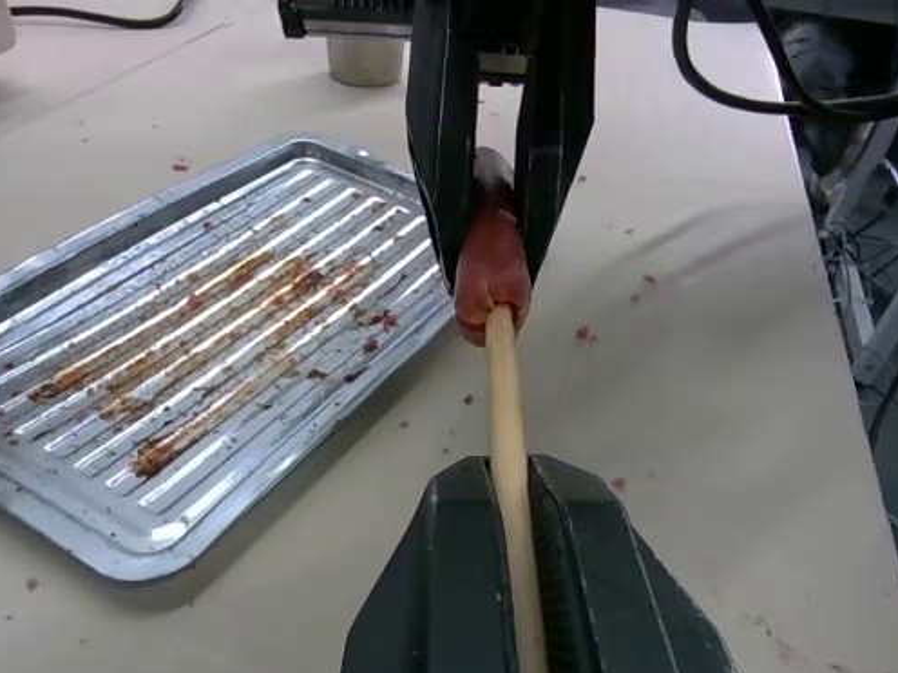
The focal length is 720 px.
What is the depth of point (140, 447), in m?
0.211
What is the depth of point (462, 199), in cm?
14.0
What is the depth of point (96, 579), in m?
0.187
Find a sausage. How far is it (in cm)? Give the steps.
Position in the image: (489, 266)
Edge pixels: (462, 246), (522, 246)
Size in pixels = 522 - 462 = 60 px
True size: about 1.1 cm
Depth = focal length * true size / size in pixels = 720 * 1.1 / 60 = 13.2 cm
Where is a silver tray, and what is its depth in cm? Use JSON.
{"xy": [124, 388], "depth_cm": 22.9}
